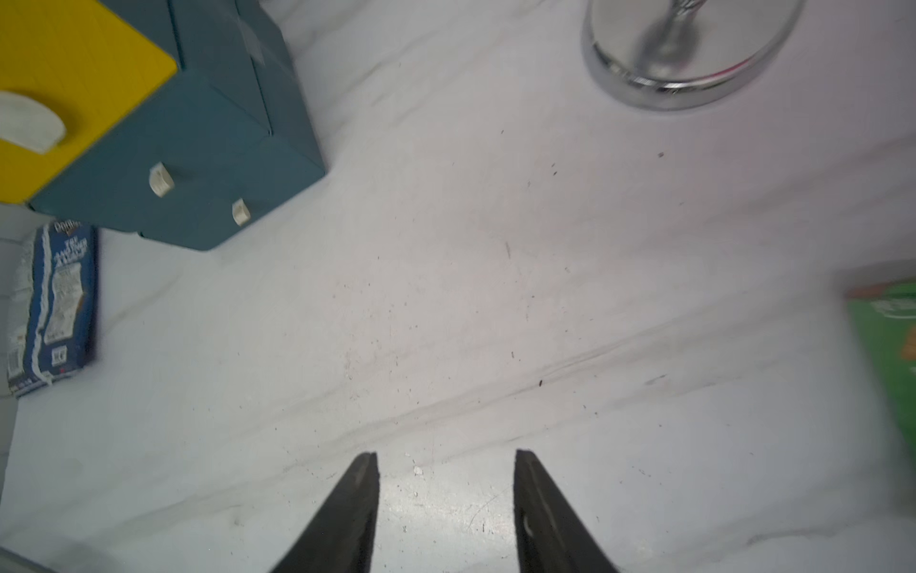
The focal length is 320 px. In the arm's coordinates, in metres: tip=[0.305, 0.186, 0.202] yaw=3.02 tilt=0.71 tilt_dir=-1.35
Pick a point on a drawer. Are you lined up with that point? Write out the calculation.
Drawer: at (189, 130)
Where the gripper would land, going straight down: (511, 396)
Offset right in the picture ≈ -0.225 m
Offset up in the picture ≈ 0.189 m
Picture right, in the arm's axes = (cos(yaw), sin(yaw)) = (cos(3.02), sin(3.02)) = (-0.993, 0.121)
Picture up, in the arm's axes = (-sin(yaw), cos(yaw)) = (-0.121, -0.993)
Move = offset right * picture right + offset up * picture up = -0.225 * (-0.993, 0.121) + 0.189 * (-0.121, -0.993) = (0.201, -0.215) m
Goal = tip + move = (0.305, 0.186) + (0.201, -0.215) = (0.506, -0.029) m
Distance to move = sqrt(0.201^2 + (-0.215)^2) = 0.294 m
Lined up (within 0.02 m)? 0.294 >= 0.02, so no
